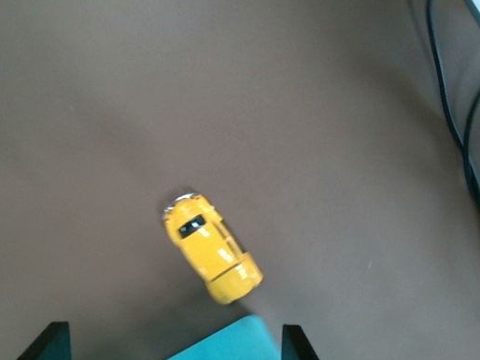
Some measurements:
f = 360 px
Suppose you drive the end effector forward by 26 cm. Would you still come up short of the yellow beetle car at column 210, row 246? (yes/no)
Answer: No
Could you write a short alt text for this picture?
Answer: Yellow toy car on a grey-brown surface
So is the yellow beetle car at column 210, row 246 left of the fingers, or right of them? Use a full sentence.
Answer: It's right for the yellow beetle car at column 210, row 246.
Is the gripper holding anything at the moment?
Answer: No, nothing appears to be held
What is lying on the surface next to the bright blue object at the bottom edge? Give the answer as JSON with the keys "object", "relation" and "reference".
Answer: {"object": "yellow toy car", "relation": "next to", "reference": "bright blue object"}
